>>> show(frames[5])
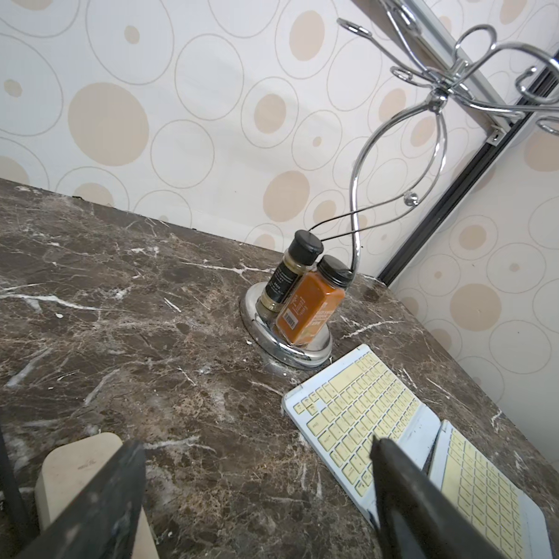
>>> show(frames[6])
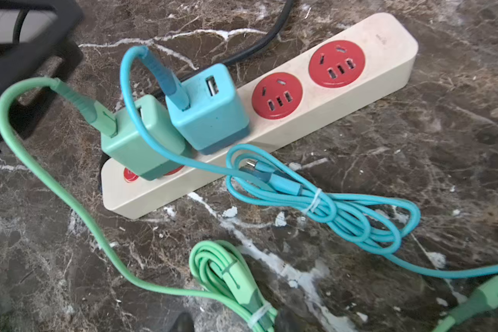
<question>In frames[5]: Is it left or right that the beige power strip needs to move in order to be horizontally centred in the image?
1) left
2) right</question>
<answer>2</answer>
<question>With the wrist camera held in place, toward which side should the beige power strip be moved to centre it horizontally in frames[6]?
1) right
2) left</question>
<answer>2</answer>
